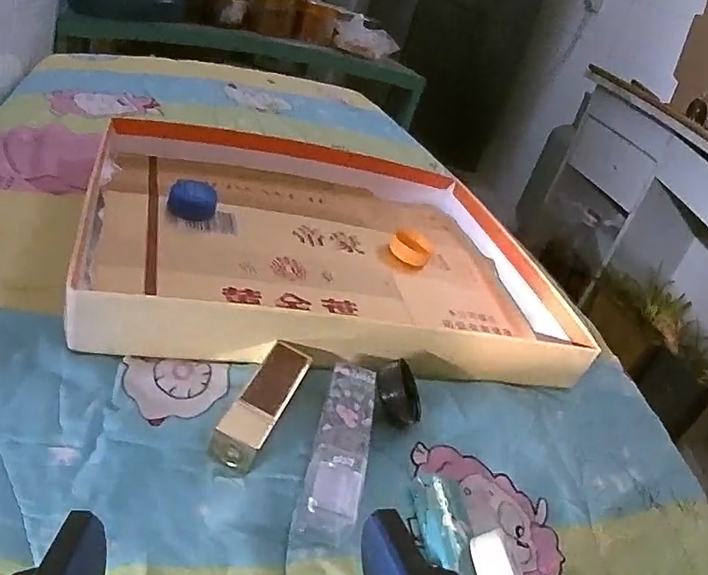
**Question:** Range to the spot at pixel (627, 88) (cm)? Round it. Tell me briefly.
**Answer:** Seen from the camera, the spot at pixel (627, 88) lies at a depth of 129 cm.

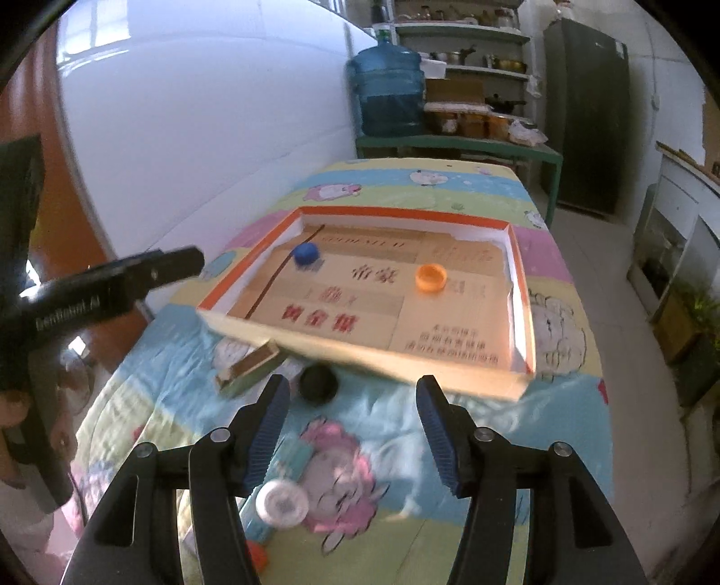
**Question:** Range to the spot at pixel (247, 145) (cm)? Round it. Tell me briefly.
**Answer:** Seen from the camera, the spot at pixel (247, 145) lies at a depth of 42 cm.

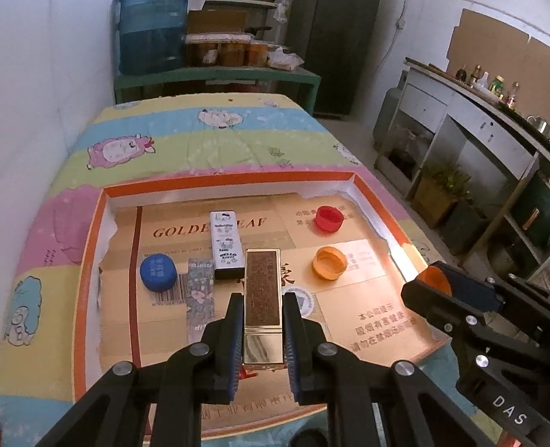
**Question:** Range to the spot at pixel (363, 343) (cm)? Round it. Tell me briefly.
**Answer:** Seen from the camera, the spot at pixel (363, 343) lies at a depth of 18 cm.

